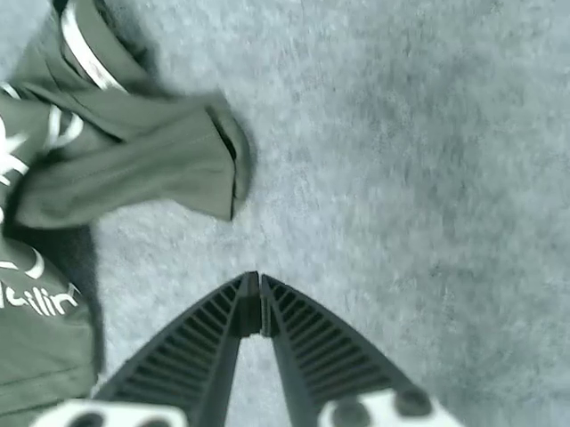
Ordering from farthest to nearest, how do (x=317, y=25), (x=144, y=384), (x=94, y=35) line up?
1. (x=317, y=25)
2. (x=94, y=35)
3. (x=144, y=384)

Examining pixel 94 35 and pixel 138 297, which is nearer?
pixel 94 35

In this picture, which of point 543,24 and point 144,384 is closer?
point 144,384

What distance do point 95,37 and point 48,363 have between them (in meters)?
0.204

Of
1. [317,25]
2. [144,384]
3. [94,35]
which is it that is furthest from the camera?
[317,25]

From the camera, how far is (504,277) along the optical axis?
256 millimetres

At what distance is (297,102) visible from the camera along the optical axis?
0.256 metres

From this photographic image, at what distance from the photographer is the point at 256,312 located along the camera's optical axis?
4.86 inches

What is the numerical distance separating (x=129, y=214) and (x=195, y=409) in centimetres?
20.9

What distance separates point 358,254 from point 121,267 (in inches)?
6.19

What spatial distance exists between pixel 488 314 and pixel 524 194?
0.079m

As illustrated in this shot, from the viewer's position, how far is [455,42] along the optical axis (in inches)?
9.79

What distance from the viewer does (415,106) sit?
0.252 metres

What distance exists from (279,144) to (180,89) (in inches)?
2.87

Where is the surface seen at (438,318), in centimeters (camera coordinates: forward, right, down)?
(26.0, 10.0, 6.7)

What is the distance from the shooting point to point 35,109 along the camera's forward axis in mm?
218

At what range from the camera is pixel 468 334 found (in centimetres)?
26.0

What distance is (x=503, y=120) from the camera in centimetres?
25.0

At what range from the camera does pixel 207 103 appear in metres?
0.249

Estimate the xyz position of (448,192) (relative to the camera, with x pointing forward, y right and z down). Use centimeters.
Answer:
(25.4, 10.4, -1.4)

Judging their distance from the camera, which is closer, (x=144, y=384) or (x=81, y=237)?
(x=144, y=384)

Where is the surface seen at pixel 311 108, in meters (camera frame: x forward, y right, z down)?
(0.256, 0.017, -0.067)

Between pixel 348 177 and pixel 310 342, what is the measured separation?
171 millimetres
